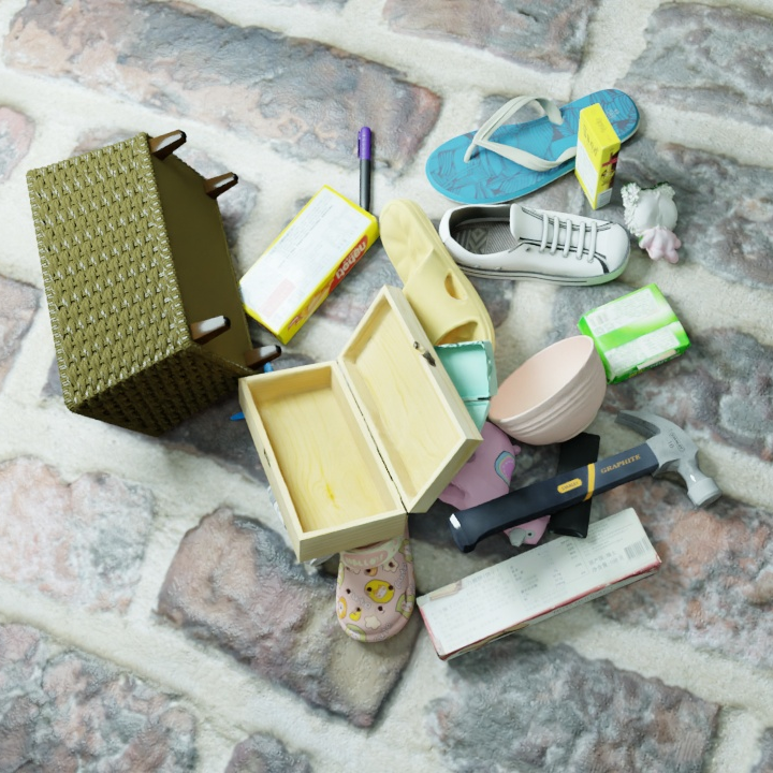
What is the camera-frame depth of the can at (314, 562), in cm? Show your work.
Edge pixels: (267, 490), (329, 560)
Physical span across the view ≈ 11.1 cm
Apparent span = sqrt((329 - 267)^2 + (560 - 490)^2) = 94 px
Focal length ≈ 990 px
Depth = focal length * physical span / apparent span = 990 * 11.1 / 94 = 116.9 cm
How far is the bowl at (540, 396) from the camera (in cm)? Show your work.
Edge pixels: (489, 419), (593, 341)
Physical span across the view ≈ 15.2 cm
Apparent span = sqrt((593 - 489)^2 + (419 - 341)^2) = 130 px
Depth = focal length * physical span / apparent span = 990 * 15.2 / 130 = 115.8 cm
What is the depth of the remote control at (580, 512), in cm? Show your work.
Edge pixels: (581, 432), (566, 535)
Physical span across the view ≈ 12.2 cm
Apparent span = sqrt((581 - 566)^2 + (535 - 432)^2) = 104 px
Depth = focal length * physical span / apparent span = 990 * 12.2 / 104 = 116.1 cm
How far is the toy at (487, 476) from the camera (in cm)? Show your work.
Edge pixels: (456, 474), (546, 530)
Physical span across the view ≈ 12.3 cm
Apparent span = sqrt((546 - 456)^2 + (530 - 474)^2) = 106 px
Depth = focal length * physical span / apparent span = 990 * 12.3 / 106 = 114.9 cm
